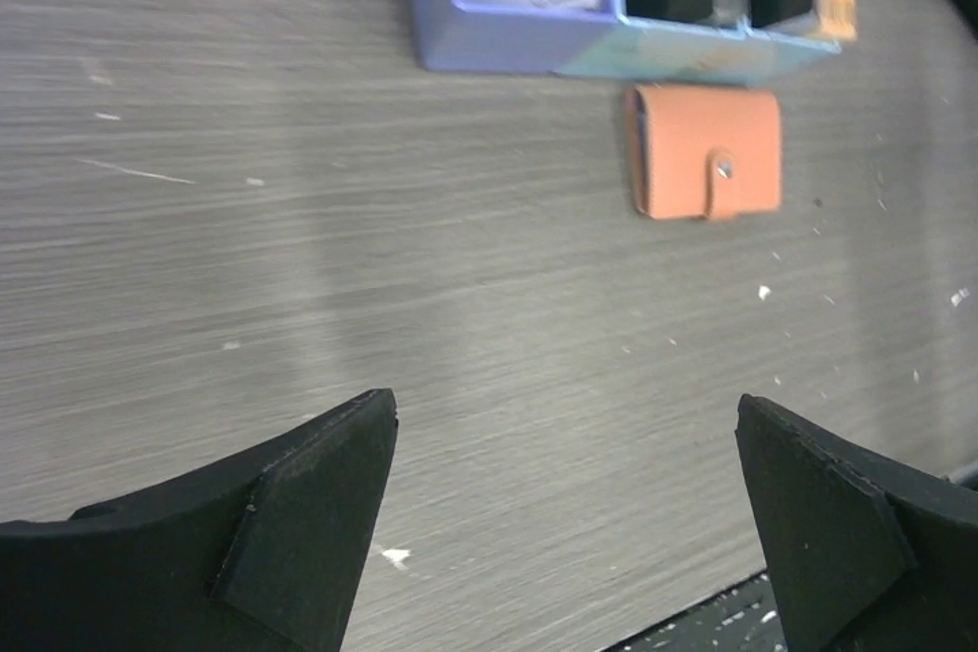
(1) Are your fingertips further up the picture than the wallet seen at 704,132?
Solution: No.
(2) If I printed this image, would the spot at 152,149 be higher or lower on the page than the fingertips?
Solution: The spot at 152,149 is higher in the image.
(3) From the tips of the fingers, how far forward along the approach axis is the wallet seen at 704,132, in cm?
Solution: 23.0 cm.
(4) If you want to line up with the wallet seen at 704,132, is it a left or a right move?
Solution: Right, no doubt.
